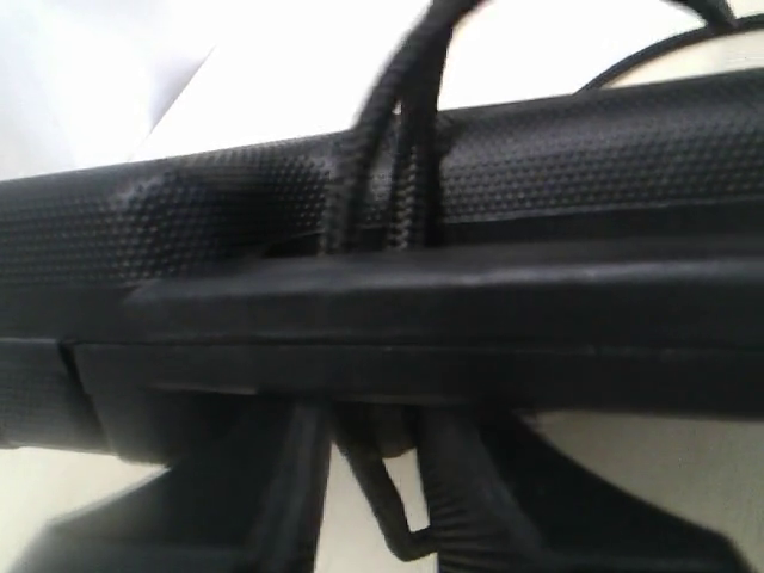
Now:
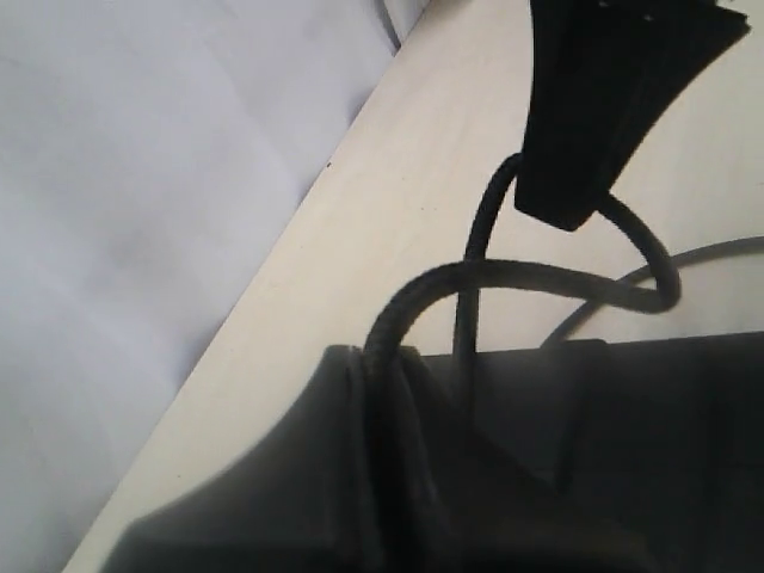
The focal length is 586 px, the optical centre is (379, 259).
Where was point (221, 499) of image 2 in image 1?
on the gripper
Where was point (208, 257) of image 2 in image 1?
out of view
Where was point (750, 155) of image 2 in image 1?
out of view
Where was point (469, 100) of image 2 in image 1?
out of view
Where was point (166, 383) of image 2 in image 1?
[137, 122]
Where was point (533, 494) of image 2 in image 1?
on the gripper
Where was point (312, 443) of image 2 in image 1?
on the gripper
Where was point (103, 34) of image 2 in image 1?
out of view
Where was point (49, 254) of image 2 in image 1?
out of view
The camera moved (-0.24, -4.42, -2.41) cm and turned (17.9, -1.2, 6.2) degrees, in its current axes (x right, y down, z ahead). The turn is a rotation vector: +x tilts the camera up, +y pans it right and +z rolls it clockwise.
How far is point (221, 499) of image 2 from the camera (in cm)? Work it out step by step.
Match in image 1: it moves with the camera, so can't triangulate
Estimated depth ≈ 6.3 cm
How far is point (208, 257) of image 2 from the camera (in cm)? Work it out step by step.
Match in image 1: out of view, so can't triangulate
Estimated depth ≈ 55.1 cm
